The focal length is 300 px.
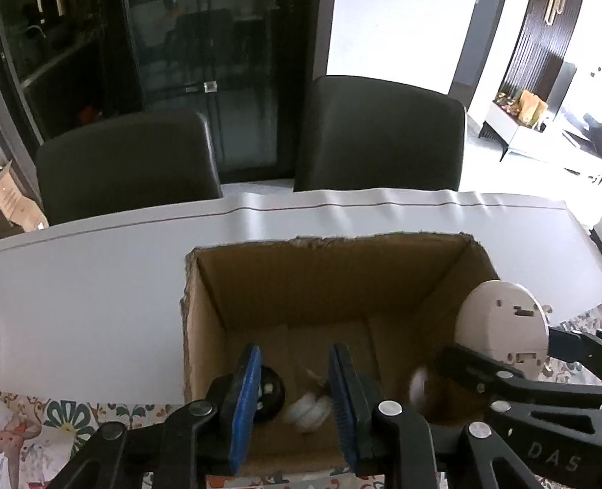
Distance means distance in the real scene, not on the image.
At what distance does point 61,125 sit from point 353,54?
1.798 m

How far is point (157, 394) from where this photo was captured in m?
0.267

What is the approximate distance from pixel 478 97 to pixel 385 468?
302.4 centimetres

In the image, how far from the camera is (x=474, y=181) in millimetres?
1841

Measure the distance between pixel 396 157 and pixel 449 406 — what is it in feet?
1.715

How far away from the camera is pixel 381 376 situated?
28.7 cm

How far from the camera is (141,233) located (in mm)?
401

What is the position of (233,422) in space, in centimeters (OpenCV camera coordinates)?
(-1.7, 4.5, 6.5)

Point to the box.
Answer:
[220,317]

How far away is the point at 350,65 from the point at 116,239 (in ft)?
3.593

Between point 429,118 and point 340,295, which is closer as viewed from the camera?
point 340,295

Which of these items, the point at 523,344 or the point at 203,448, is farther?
the point at 523,344

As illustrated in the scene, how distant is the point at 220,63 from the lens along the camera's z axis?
3.506ft

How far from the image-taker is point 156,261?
37.3 centimetres

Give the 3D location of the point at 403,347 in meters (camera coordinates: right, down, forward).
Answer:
(0.116, 0.113, 0.308)

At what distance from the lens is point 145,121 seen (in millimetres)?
410

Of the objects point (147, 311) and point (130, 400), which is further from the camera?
point (147, 311)

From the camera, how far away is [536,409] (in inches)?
2.67
